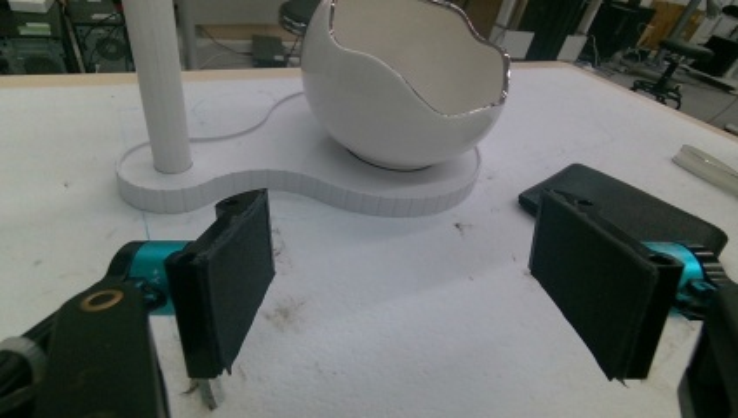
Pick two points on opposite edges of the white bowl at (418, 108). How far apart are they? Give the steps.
Real size: about 13.2 cm
Opposite edges: (303, 85), (507, 85)
Size in pixels = 507 - 303 = 204 px
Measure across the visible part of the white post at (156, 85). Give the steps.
Real size: about 2.0 cm
Opposite edges: (139, 89), (180, 81)
Size in pixels = sqrt((180 - 139)^2 + (89 - 81)^2) = 42 px
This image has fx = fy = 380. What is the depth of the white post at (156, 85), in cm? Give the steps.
Depth = focal length * real size / size in pixels = 380 * 2.0 / 42 = 18.1 cm
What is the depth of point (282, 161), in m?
0.243
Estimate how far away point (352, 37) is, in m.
0.267
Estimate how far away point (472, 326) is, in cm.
18.6
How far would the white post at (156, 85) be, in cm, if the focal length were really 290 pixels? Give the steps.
Depth = focal length * real size / size in pixels = 290 * 2.0 / 42 = 13.8 cm
